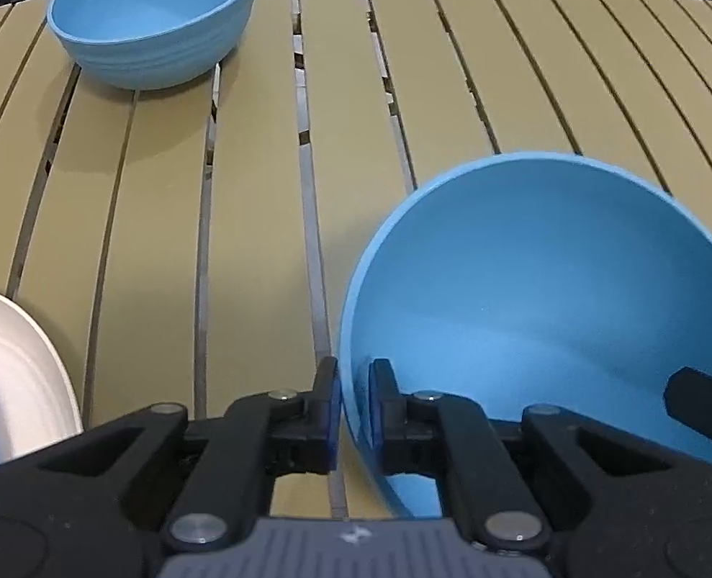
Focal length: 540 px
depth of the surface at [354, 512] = 22.0 cm
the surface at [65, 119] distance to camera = 32.8 cm
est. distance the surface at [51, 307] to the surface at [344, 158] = 19.1 cm
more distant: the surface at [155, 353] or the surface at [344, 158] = the surface at [344, 158]
